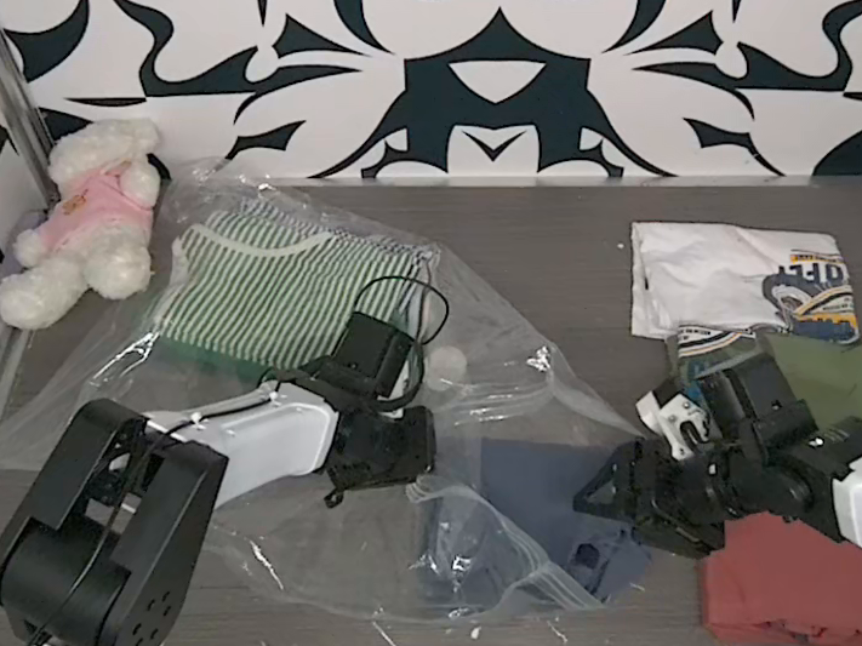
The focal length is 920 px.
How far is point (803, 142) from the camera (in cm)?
123.2
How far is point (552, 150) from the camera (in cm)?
124.1
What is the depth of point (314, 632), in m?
0.861
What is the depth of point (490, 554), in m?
0.860
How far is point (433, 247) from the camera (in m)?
1.113
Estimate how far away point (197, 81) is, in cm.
114.4
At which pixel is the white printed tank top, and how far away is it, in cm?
(684, 275), 111.0 cm
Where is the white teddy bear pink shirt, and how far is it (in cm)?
(97, 234), 104.4 cm
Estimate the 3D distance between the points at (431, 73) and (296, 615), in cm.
64.1
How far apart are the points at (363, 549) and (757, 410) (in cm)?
41.7
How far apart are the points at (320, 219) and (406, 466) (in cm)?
40.7
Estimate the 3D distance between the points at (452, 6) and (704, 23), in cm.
30.3
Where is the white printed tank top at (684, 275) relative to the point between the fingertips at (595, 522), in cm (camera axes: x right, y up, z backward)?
14.8, 22.6, -27.1
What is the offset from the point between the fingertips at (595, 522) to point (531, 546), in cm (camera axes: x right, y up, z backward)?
-6.1, -1.4, 2.4
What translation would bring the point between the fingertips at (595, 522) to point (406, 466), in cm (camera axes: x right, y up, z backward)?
-17.4, 4.7, -2.2
